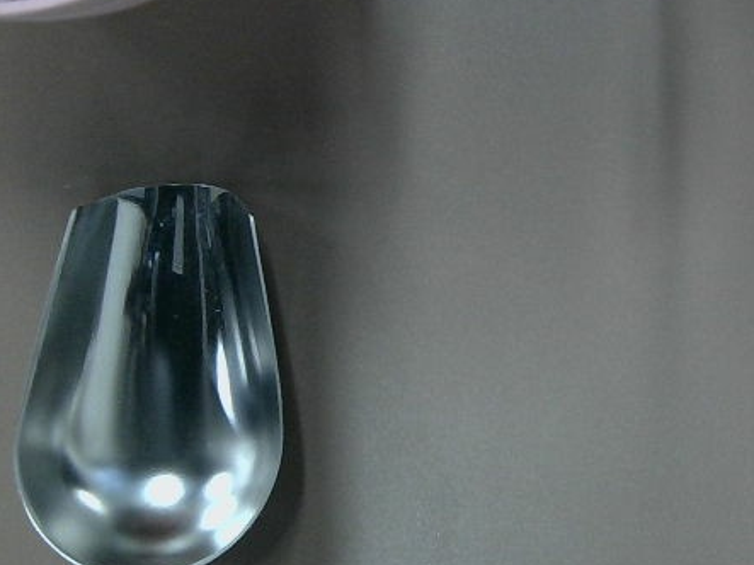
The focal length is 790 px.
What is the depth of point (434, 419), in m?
0.332
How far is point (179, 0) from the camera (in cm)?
31.8
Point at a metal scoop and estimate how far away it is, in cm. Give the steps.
Pixel: (150, 428)
Edge pixels: (25, 402), (279, 458)
Size in the image = sqrt((279 - 25)**2 + (458 - 402)**2) = 260 px
True size ~ 9.5 cm
Depth = focal length * true size / size in the image = 790 * 9.5 / 260 = 28.9 cm
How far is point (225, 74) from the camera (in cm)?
32.0
